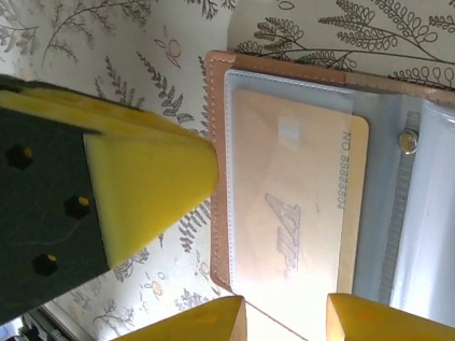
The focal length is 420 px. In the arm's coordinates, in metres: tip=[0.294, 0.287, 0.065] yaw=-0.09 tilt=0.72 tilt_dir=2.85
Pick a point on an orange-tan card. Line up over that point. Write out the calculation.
Orange-tan card: at (296, 159)
Going straight down, the gripper lands at: (376, 243)
Gap right in the picture ≈ -0.029 m
Gap up in the picture ≈ 0.020 m
Picture right, in the arm's axes = (cos(yaw), sin(yaw)) = (cos(-0.09), sin(-0.09)) = (0.996, -0.090)
Picture up, in the arm's axes = (-sin(yaw), cos(yaw)) = (0.090, 0.996)
Move = gap right × picture right + gap up × picture up = -0.029 × (0.996, -0.090) + 0.020 × (0.090, 0.996) = (-0.027, 0.023) m
New position = tip + move = (0.294, 0.287) + (-0.027, 0.023) = (0.267, 0.310) m
Distance to move = √((-0.027)² + 0.023²) = 0.035 m
Lined up before moving (within 0.02 m)? 0.035 ≥ 0.02, so no
